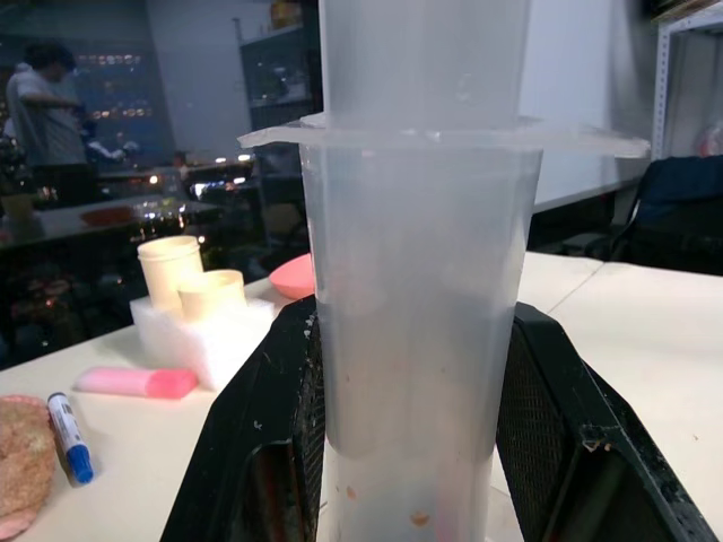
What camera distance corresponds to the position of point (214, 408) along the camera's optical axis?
67 mm

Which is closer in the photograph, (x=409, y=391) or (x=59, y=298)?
(x=409, y=391)

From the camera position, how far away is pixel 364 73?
6.6cm

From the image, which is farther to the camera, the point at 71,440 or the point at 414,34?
the point at 71,440

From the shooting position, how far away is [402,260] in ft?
0.22

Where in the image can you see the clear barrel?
(418, 283)

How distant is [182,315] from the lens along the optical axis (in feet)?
1.38

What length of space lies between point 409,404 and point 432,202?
3.4cm

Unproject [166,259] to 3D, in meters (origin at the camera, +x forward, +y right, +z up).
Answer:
(0.437, -0.189, 0.015)

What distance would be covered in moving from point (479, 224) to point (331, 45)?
3.5 centimetres

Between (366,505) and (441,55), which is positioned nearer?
(441,55)

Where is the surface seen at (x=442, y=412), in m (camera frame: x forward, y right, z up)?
(0.076, 0.014, -0.023)

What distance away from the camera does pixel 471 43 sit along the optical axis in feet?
0.20

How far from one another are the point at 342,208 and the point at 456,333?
27 millimetres

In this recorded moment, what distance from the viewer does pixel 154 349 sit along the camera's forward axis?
17.41 inches

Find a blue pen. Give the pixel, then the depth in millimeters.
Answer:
(68, 434), 336 millimeters

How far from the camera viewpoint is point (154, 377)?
1.320 feet

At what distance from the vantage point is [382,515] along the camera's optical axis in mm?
85
